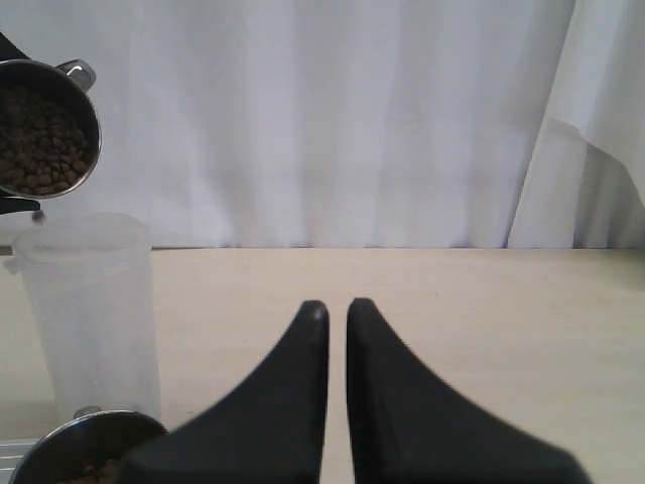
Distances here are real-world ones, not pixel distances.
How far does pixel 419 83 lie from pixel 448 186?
153 millimetres

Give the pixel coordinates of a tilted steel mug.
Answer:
(45, 125)

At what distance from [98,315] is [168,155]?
39.6cm

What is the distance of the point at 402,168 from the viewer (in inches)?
27.38

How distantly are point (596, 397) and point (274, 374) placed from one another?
47.7cm

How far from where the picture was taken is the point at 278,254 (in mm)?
722

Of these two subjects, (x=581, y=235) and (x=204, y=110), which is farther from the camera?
(x=581, y=235)

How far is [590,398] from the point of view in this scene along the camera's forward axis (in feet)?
1.495

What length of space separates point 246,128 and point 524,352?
16.97 inches

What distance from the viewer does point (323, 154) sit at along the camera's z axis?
68.4 cm

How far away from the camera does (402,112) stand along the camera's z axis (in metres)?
0.661

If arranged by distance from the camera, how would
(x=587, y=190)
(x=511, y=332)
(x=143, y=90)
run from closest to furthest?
(x=511, y=332)
(x=143, y=90)
(x=587, y=190)

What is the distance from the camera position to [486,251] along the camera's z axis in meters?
0.745

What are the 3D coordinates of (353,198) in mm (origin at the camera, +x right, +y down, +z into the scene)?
(46, -34, 713)

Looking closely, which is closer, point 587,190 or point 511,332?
point 511,332

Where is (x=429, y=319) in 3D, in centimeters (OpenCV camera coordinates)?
(12.4, 11.1, 56.7)

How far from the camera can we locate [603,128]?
66.7 centimetres

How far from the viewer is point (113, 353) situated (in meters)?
0.331
